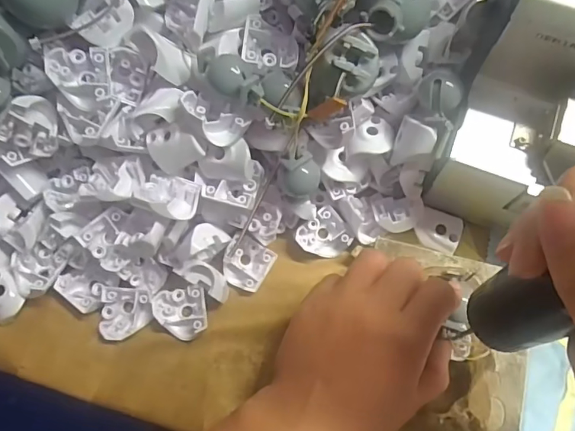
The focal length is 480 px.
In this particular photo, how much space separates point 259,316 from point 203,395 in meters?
0.058

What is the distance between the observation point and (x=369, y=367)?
0.216m

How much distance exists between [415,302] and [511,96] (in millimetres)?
139

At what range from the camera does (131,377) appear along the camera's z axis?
0.990 feet

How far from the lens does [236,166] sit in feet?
0.901

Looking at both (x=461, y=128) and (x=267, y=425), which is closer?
(x=267, y=425)

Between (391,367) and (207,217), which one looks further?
(207,217)

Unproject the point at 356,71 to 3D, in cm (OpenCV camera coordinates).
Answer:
(3.4, -7.1, 23.3)

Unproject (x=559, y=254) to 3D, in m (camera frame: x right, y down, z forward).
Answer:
(0.078, 0.011, 0.132)

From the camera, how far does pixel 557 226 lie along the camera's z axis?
13.2 cm

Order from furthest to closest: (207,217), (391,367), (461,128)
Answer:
(207,217) > (461,128) > (391,367)

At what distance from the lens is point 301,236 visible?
0.314 metres

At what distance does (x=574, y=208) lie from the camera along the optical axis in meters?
0.130

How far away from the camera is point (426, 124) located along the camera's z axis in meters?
0.272

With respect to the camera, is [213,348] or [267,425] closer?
[267,425]

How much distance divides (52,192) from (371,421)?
0.762ft

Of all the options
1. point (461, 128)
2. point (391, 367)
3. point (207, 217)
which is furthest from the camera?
point (207, 217)

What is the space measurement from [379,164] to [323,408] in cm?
15.4

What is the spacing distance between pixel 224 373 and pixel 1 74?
21.5cm

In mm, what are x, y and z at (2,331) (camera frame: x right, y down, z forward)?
(-182, 74, 314)

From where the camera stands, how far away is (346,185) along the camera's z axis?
0.309 m

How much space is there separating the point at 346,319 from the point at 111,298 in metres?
0.156

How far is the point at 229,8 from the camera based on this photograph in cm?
27.2
